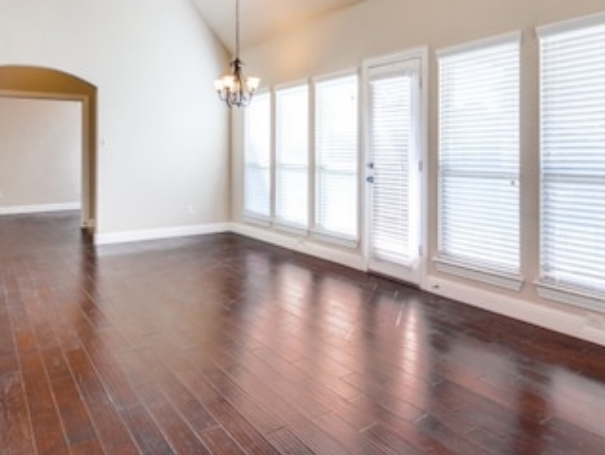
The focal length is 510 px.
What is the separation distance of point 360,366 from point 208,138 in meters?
5.62

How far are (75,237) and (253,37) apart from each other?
414 centimetres

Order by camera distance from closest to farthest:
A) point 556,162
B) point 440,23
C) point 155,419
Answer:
point 155,419, point 556,162, point 440,23

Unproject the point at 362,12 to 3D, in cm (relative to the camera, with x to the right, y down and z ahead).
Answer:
(66, -237, 528)

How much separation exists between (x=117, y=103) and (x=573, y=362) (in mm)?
6450

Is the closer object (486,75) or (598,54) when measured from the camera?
(598,54)

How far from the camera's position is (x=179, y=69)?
7.63 m

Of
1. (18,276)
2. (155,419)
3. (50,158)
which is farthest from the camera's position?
(50,158)

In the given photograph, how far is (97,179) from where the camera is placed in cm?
732

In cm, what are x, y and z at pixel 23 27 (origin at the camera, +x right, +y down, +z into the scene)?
(-347, -255, 645)

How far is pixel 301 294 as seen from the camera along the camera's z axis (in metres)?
4.89

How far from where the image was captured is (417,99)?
4698mm

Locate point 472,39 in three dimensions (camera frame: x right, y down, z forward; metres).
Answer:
(1.45, -1.61, 4.05)

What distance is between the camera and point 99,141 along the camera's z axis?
7.29 meters

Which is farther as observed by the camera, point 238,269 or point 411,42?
point 238,269

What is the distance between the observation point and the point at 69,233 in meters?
8.70

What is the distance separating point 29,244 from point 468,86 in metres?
6.54

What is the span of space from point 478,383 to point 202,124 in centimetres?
615

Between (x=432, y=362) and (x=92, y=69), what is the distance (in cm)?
602

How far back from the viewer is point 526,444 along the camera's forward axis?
239cm

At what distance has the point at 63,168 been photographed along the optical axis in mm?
11809

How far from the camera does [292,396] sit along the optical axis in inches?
116

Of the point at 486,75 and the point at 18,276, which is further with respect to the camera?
the point at 18,276
